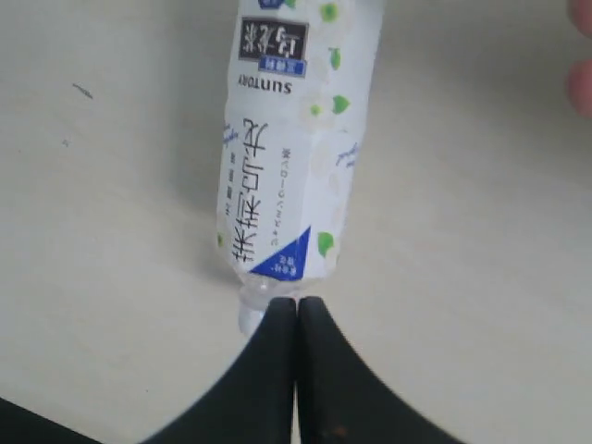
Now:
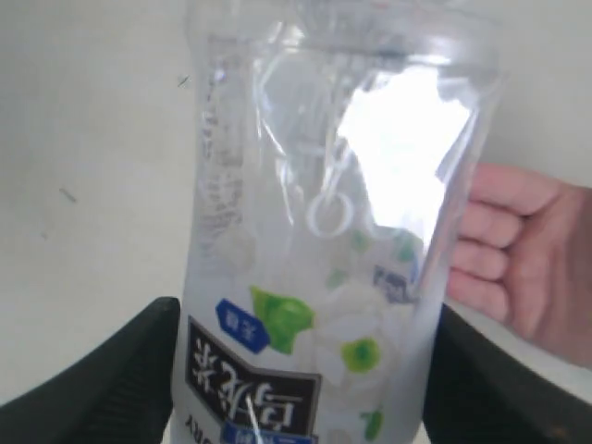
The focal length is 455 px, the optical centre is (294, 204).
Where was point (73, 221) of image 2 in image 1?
[93, 120]
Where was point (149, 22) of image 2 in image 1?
out of view
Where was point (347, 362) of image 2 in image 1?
moved
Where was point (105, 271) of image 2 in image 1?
[137, 177]
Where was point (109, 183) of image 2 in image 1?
[126, 68]
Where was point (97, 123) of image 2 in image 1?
out of view
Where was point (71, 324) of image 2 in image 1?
[109, 242]
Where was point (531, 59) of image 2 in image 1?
out of view
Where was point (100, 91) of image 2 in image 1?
out of view
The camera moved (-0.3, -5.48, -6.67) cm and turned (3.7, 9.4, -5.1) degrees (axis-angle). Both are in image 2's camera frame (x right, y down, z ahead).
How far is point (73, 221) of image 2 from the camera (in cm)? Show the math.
Same point in image 1: (93, 120)
Lens distortion: small
Corrected for the turn = (93, 120) rotated by (-3.7, -9.4, 5.1) degrees = (7, 122)
Shift in y = 122 − 221 = -99 px
Pixels from centre = 122 − 204 = -82 px
Depth = (focal length × move down − pixels from centre × move ahead) / shift = (455 × (-5.48) − (-82) × (-6.67)) / (-99) = (-2493.4 − 546.94) / (-99) = -3040.34 / (-99) = 30.7 cm
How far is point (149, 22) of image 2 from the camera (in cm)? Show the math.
Same point in image 1: out of view, so can't triangulate
Estimated depth ≈ 29.0 cm
